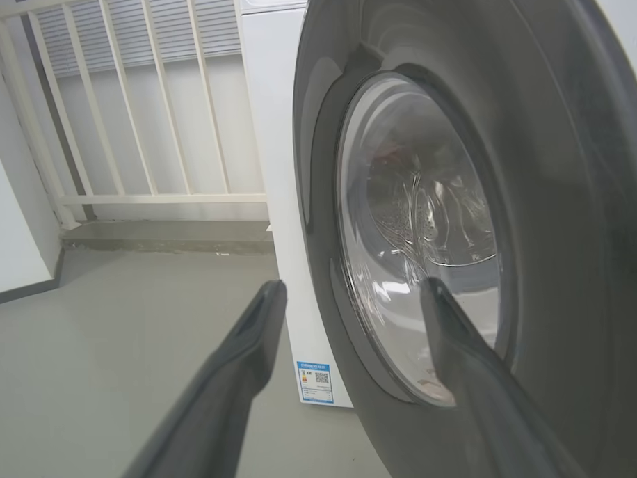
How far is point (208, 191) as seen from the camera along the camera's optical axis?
4.822 feet

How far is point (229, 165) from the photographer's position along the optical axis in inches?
54.77

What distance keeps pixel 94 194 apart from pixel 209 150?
56.7cm

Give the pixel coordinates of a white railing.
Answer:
[137,95]

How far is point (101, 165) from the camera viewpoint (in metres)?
1.50

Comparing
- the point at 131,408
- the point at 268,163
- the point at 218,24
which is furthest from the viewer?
the point at 218,24

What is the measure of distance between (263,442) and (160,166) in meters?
1.22

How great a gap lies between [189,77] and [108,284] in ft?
2.55

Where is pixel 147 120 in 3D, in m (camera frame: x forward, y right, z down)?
(1.398, -0.661, -0.461)

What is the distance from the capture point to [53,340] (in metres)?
0.91

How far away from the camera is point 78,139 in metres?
1.46

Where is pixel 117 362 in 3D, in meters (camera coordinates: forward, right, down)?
(0.830, -0.478, 0.295)

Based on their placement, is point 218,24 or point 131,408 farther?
point 218,24

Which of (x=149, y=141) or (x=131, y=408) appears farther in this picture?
(x=149, y=141)

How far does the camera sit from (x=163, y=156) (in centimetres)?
145.1

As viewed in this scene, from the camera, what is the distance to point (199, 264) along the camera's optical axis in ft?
4.19

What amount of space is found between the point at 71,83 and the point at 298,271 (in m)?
1.37

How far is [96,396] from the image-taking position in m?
0.74
